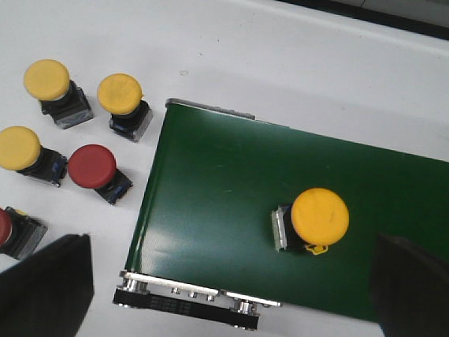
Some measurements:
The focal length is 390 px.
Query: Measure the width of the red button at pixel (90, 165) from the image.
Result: 0.038 m
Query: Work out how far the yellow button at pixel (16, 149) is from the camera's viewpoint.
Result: 0.317 m
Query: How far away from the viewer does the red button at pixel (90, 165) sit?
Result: 0.318 m
